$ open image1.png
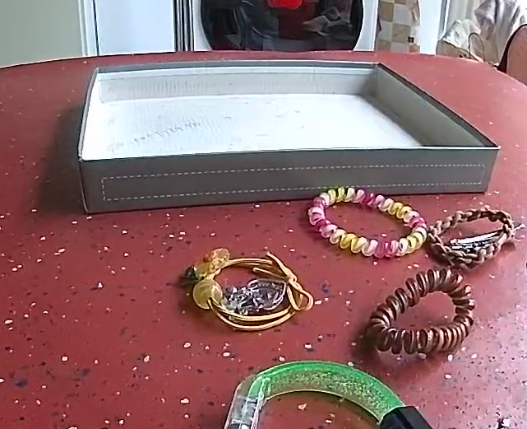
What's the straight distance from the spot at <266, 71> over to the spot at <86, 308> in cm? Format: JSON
{"value_cm": 33.3}

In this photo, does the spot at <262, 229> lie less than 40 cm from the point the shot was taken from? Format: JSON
{"value": true}

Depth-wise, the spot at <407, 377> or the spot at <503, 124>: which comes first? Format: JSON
{"value": "spot at <407, 377>"}

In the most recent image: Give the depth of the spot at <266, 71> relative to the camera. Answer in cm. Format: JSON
{"value_cm": 48.9}

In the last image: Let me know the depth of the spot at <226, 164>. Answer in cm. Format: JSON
{"value_cm": 29.6}

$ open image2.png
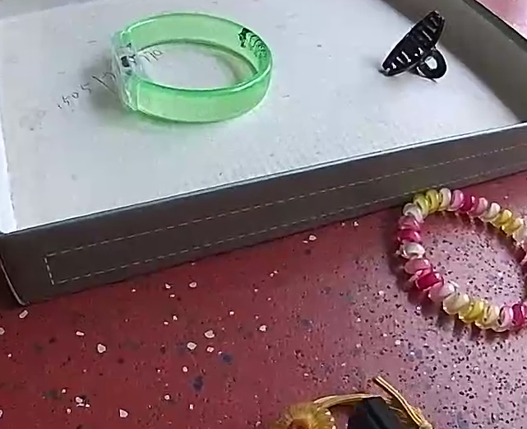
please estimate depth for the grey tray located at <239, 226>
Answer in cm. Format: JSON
{"value_cm": 16.1}

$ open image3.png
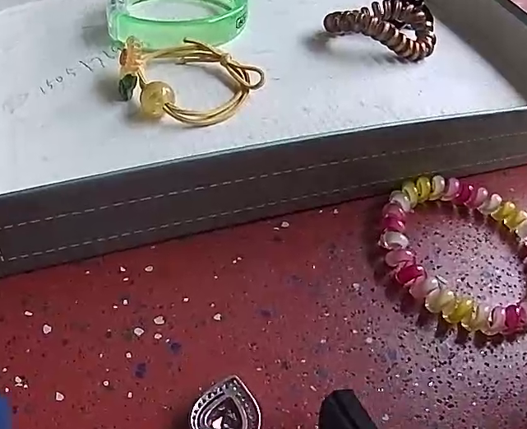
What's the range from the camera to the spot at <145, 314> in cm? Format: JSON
{"value_cm": 14.2}

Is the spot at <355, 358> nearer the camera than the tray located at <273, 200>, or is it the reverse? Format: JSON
{"value": "spot at <355, 358>"}

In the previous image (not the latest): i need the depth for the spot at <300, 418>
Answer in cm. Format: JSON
{"value_cm": 12.6}

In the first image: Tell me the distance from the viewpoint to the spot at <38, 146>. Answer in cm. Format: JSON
{"value_cm": 38.4}

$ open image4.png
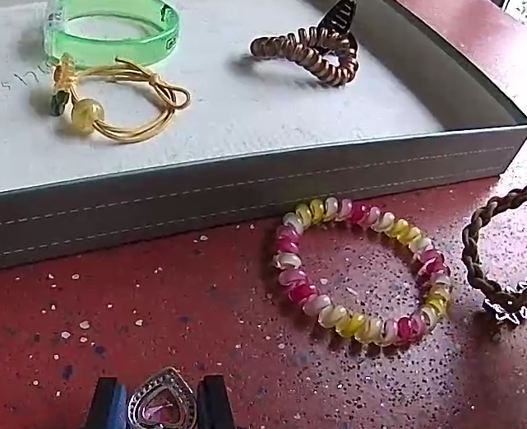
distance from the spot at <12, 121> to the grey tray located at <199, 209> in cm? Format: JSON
{"value_cm": 9.5}

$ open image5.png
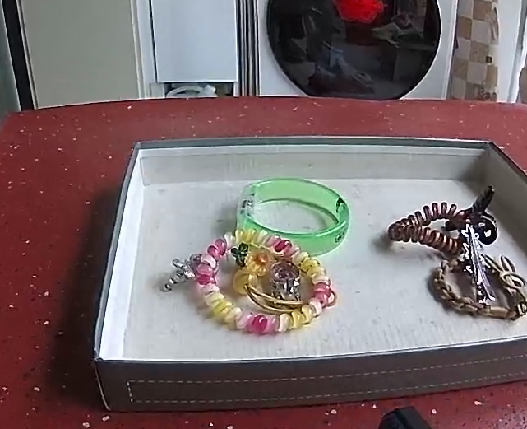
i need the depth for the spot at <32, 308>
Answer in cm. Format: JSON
{"value_cm": 26.2}

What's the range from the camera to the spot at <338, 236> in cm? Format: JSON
{"value_cm": 31.0}

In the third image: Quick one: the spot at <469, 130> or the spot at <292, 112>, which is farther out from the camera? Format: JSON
{"value": "spot at <292, 112>"}

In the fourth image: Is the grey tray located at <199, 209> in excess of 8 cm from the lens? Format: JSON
{"value": true}

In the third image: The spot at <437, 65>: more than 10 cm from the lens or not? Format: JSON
{"value": true}

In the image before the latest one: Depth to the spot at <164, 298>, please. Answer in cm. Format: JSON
{"value_cm": 15.9}

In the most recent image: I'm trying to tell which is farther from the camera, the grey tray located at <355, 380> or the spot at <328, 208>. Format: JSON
{"value": "spot at <328, 208>"}

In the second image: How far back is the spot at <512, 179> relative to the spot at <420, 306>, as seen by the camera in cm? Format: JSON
{"value_cm": 5.9}

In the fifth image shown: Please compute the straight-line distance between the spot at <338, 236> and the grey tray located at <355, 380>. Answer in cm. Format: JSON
{"value_cm": 11.7}

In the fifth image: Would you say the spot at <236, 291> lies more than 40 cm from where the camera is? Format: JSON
{"value": false}

